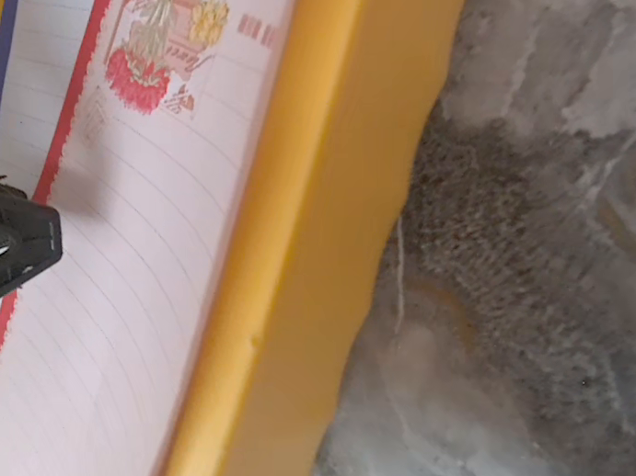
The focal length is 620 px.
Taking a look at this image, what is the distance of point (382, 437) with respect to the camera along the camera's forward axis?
0.469 feet

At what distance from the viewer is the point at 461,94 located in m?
0.14

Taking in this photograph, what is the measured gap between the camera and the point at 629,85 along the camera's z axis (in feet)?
0.42

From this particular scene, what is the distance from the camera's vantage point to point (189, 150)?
0.16m

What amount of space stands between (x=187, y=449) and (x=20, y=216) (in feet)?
0.33

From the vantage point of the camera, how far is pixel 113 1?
18.9cm

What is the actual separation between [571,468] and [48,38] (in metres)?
0.19

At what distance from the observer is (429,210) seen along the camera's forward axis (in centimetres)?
14.2

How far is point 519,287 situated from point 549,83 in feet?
0.12

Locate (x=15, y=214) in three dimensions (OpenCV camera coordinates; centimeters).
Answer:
(-8.2, -0.7, 15.5)

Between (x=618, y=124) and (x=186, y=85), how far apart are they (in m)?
0.10

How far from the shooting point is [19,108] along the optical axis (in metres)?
0.21

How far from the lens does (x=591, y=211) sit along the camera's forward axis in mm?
129

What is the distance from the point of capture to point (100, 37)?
19.1cm

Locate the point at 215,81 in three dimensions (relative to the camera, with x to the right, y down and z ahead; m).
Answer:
(-0.027, -0.038, 0.161)

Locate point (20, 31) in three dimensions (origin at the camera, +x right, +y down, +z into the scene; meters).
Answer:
(-0.111, -0.073, 0.218)

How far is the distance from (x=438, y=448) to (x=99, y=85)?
0.14 metres

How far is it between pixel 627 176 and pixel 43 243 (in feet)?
0.44
